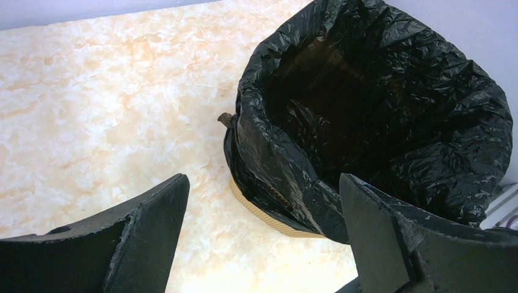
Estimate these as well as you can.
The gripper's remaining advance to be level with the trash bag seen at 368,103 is 23.5cm.
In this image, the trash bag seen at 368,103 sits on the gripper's right.
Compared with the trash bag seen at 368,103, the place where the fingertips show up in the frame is lower.
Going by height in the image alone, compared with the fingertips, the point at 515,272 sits lower.
